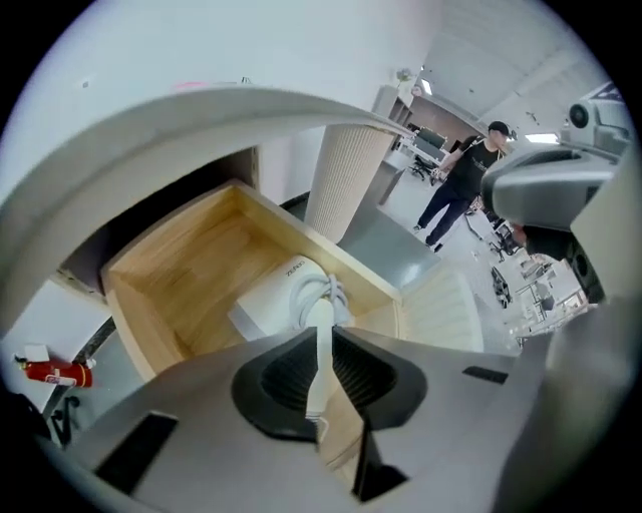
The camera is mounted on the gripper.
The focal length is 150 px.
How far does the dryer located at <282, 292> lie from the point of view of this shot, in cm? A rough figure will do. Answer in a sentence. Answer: The distance between the camera and the dryer located at <282, 292> comes out to 16 centimeters.
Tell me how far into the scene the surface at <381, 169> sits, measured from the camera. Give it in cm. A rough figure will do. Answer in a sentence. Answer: The surface at <381, 169> has a depth from the camera of 124 centimeters.
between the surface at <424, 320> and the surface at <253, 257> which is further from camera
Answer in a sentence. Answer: Checking the surface at <424, 320> against the surface at <253, 257>, the farther from the camera turns out to be the surface at <253, 257>.
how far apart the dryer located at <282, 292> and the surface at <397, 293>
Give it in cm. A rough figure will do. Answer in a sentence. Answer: From the dryer located at <282, 292> to the surface at <397, 293> it is 13 centimeters.
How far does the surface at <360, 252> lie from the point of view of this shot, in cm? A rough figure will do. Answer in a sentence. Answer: Along the camera's viewing axis, the surface at <360, 252> is 119 centimeters out.
